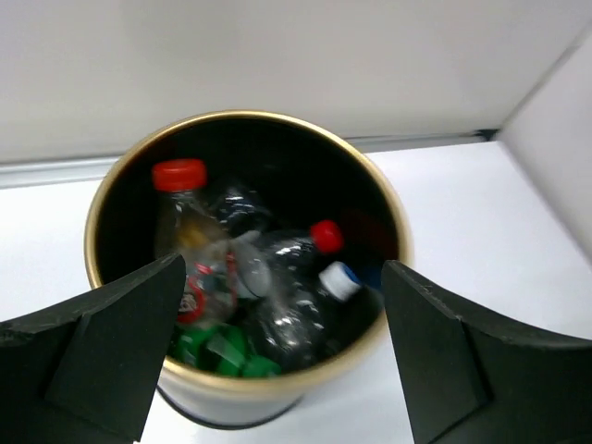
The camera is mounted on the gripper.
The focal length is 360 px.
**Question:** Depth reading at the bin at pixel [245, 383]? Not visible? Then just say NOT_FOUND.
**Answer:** About 19.6 centimeters.

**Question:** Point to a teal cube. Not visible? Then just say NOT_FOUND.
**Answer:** NOT_FOUND

